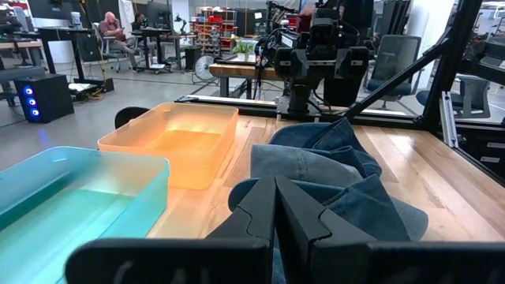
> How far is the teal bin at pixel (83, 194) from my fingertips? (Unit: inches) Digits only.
15.2
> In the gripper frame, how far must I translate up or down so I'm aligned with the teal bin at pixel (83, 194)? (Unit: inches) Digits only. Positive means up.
-5.7
